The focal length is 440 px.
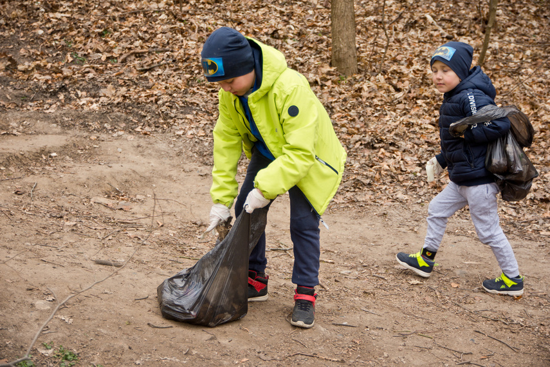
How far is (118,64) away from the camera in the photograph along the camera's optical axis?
8.22 meters

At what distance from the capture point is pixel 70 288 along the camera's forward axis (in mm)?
2766

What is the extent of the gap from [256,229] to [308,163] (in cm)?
59

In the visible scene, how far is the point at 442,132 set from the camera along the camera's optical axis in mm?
3639

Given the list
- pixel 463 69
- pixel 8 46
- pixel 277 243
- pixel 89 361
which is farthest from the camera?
pixel 8 46

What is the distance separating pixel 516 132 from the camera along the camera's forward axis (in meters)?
3.42

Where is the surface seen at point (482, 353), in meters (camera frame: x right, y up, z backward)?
(1.34, -1.09, -2.85)

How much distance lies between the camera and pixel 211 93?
7.78 metres

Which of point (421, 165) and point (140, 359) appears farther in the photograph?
point (421, 165)

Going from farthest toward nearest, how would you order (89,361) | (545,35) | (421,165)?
(545,35) > (421,165) > (89,361)

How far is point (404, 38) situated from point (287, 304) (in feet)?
26.6

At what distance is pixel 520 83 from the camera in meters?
8.43

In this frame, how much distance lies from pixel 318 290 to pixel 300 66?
19.3 feet

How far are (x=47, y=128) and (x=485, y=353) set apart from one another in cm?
621

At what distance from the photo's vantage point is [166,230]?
14.5 ft

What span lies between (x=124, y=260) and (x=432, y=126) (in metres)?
5.47

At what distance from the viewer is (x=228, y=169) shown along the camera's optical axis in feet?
9.59

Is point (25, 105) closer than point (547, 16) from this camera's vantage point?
Yes

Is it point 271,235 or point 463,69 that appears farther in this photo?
point 271,235

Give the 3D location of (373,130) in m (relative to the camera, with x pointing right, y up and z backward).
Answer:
(1.54, 0.83, -6.96)

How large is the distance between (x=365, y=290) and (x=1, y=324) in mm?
2605

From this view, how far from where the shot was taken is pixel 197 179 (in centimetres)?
587

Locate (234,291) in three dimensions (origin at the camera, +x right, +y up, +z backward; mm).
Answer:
(-246, -655, -2695)
